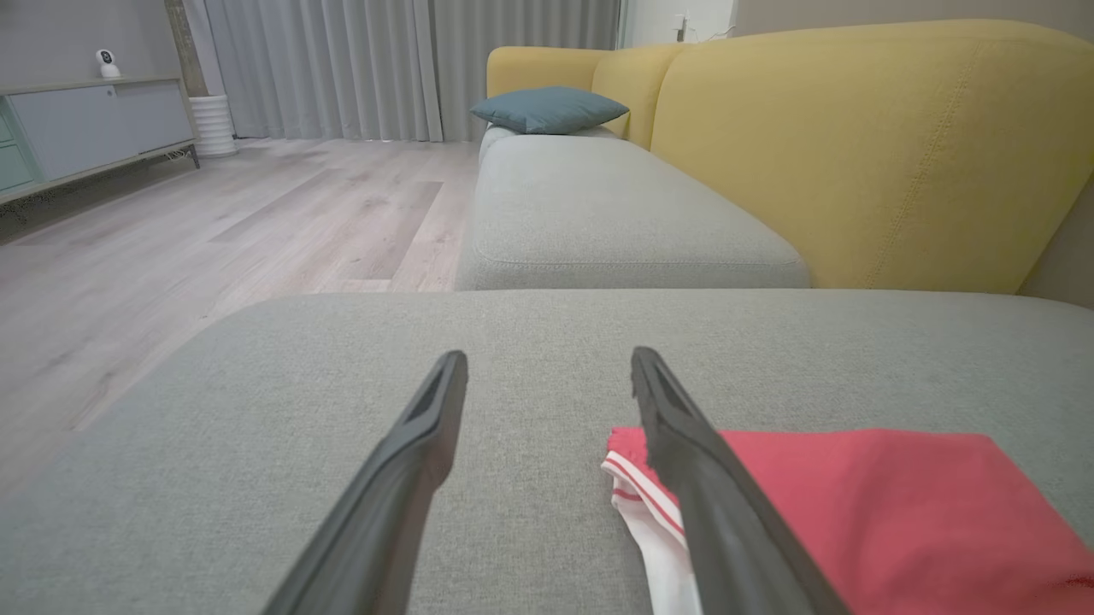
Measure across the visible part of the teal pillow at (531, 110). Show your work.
Real size: about 65.8 cm
Edge pixels: (471, 110), (628, 110)
Size in pixels = 628 - 471 = 157 px
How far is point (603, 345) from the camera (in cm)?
34.2
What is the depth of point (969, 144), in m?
0.501
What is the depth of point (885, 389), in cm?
29.8
